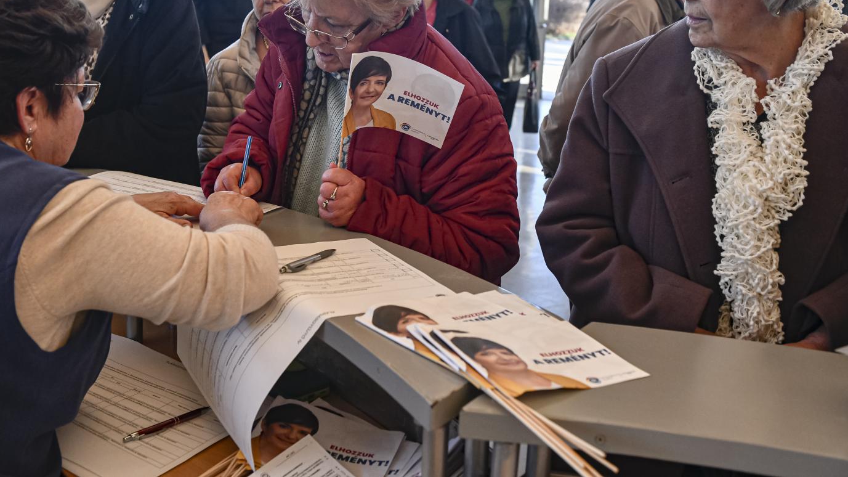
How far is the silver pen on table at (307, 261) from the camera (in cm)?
144.2
